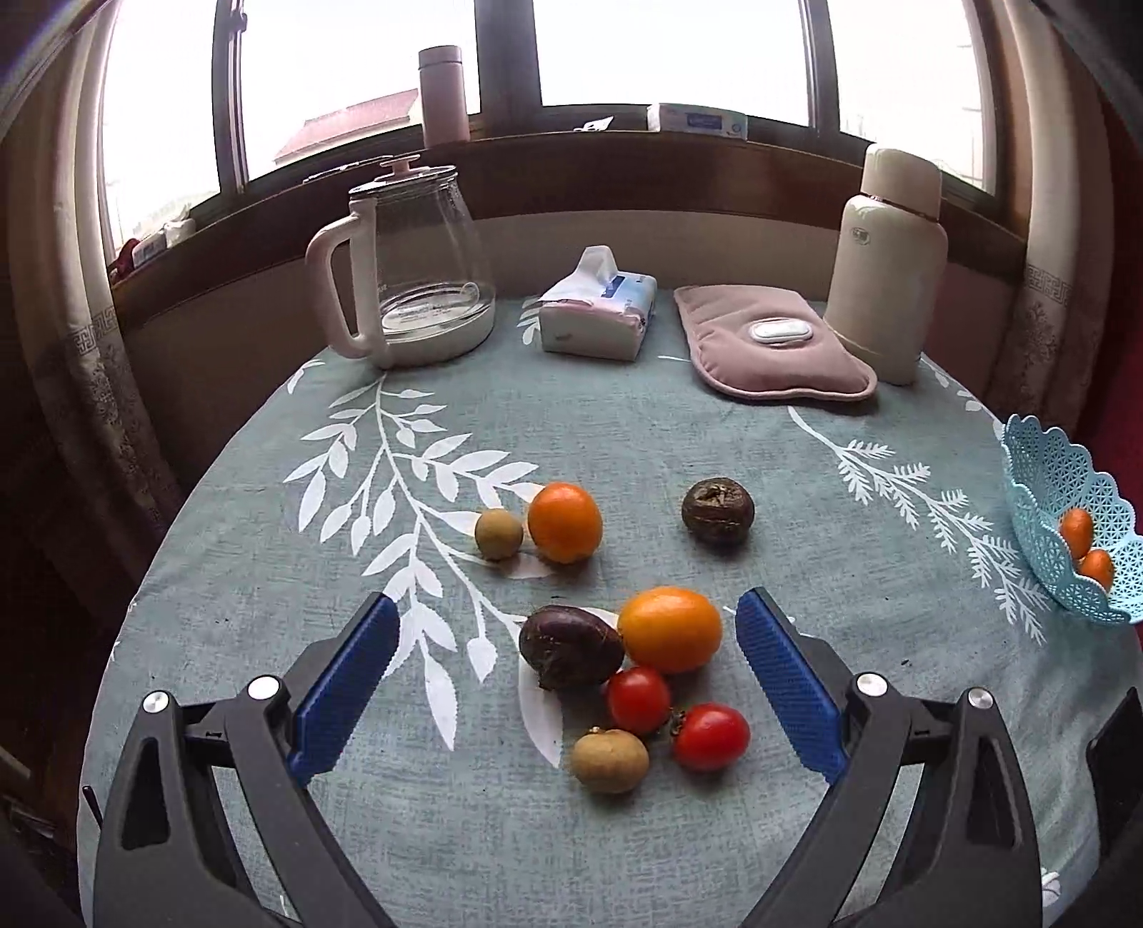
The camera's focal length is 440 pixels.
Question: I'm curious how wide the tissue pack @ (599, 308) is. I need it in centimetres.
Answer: The tissue pack @ (599, 308): about 10.4 centimetres.

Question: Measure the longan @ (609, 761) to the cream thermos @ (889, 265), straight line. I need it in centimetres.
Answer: Roughly 44.7 centimetres in a straight line.

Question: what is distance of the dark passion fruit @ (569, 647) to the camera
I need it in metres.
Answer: 0.152 metres from the camera.

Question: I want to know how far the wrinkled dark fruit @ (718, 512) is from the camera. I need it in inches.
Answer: I'd estimate 8.6 inches.

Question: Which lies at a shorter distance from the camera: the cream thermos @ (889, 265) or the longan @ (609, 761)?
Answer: The longan, I think.

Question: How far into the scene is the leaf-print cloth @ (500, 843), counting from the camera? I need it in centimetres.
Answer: 11.7 centimetres.

